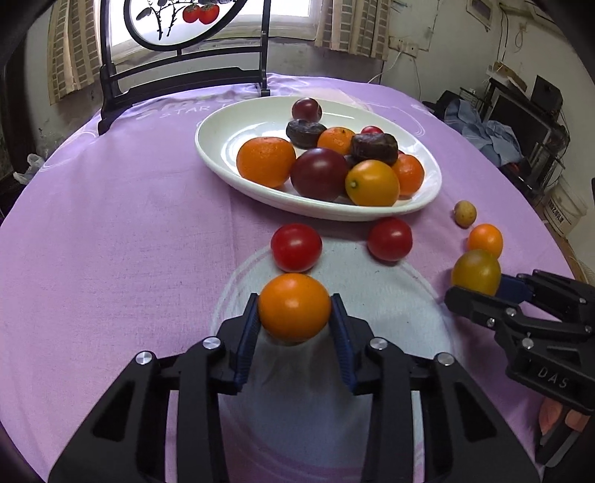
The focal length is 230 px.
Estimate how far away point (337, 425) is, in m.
0.086
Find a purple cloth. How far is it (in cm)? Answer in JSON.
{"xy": [122, 245], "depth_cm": 14.0}
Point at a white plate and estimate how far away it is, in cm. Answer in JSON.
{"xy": [228, 128], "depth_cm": 22.8}
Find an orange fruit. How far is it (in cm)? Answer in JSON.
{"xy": [294, 302], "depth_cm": 9.9}
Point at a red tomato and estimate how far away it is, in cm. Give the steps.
Location: (296, 245)
Edge pixels: (271, 248), (321, 248)
Apparent size = 321 - 271 = 50 px
Real size ≈ 3.0 cm
Depth = focal length × real size / apparent size = 230 × 3.0 / 50 = 13.8 cm
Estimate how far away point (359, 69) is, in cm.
85.2
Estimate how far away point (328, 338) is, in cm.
11.8
